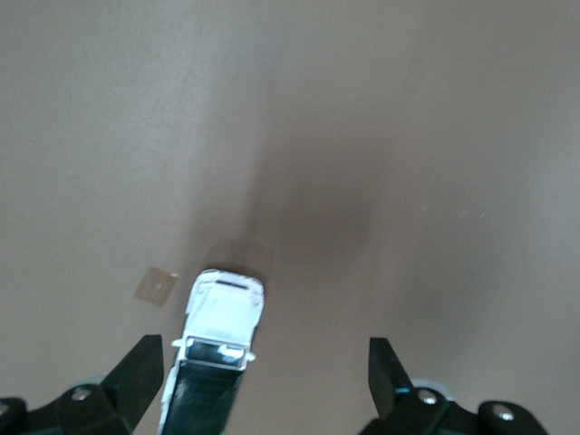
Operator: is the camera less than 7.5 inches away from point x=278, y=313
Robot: nope
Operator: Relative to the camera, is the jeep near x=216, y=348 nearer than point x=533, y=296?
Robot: yep
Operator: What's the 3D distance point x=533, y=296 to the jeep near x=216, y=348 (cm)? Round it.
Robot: about 28 centimetres
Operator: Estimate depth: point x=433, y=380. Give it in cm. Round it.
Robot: about 32 centimetres
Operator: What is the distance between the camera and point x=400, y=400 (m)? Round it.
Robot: about 0.11 metres
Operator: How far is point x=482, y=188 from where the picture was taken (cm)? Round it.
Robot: about 28 centimetres
